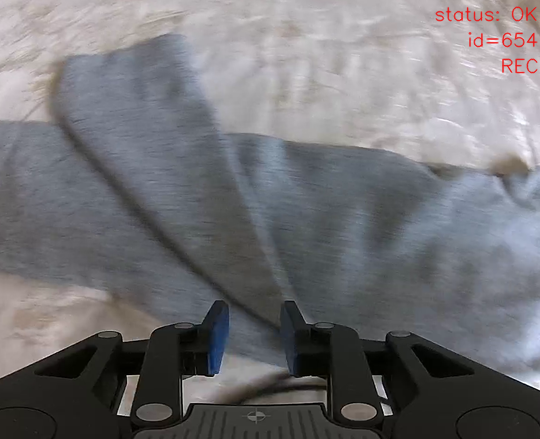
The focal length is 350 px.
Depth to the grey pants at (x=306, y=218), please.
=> Somewhere near 0.235 meters.
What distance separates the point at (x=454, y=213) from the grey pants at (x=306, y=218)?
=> ~0.128 meters
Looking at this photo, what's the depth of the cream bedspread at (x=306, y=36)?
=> It's 0.325 meters away.
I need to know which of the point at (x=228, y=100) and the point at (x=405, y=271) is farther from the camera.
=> I'd go with the point at (x=228, y=100).
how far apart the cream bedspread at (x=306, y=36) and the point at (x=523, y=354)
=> Roughly 0.362 meters.
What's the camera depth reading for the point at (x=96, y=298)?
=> 0.198 meters, roughly.
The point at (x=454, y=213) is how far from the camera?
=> It's roughly 0.254 meters from the lens.
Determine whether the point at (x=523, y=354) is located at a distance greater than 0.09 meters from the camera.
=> yes
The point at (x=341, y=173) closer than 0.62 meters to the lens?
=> yes
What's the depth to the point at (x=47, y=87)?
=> It's roughly 0.262 meters from the lens.
